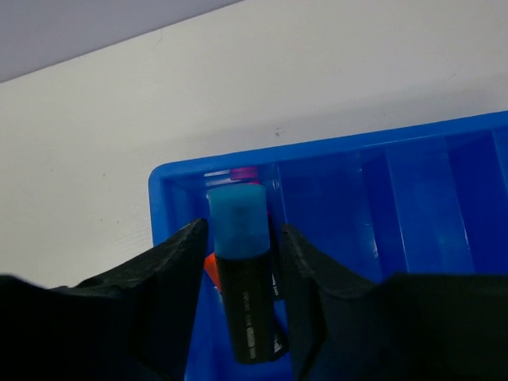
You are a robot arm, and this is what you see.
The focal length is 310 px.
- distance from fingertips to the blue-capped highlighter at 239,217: 0.006 m
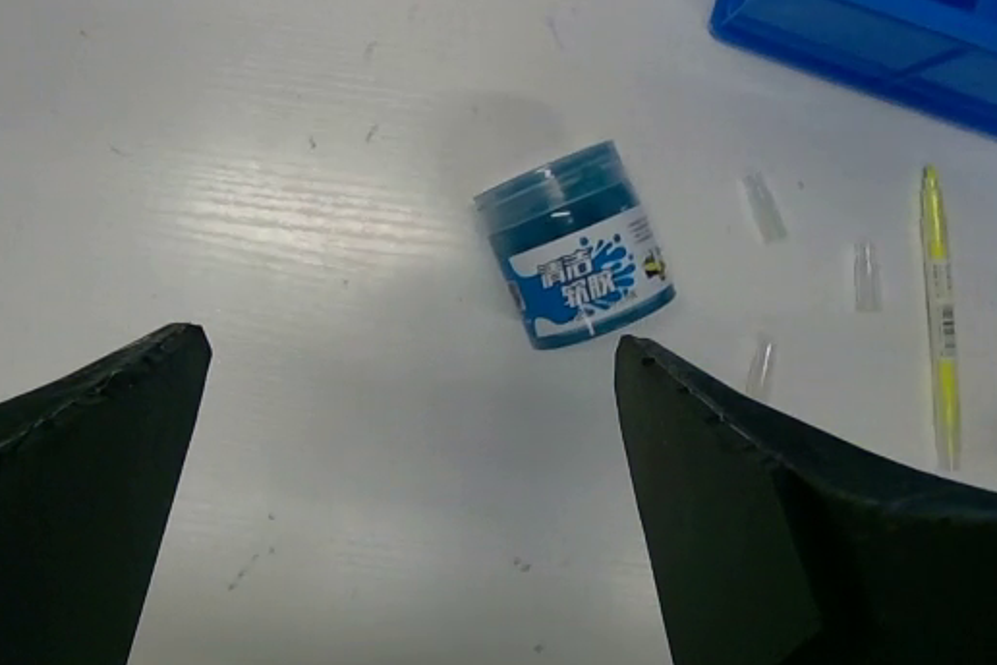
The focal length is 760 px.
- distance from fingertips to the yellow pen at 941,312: 0.321 m
